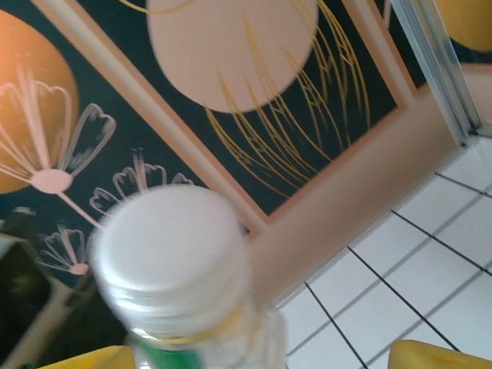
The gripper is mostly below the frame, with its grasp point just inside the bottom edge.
Gripper vs the white cap at <170, 267> in the camera picture: move up or move down to point straight at it?
up
left/right distance from the fingertips to the white cap at <170, 267>
Report lengths in cm. Roughly is fine. Don't use digits.
two centimetres to the left
What is the remaining forward travel for the fingers to reach the white cap at <170, 267>? Report lengths in cm. Roughly is fine. Don't use digits.
one centimetre
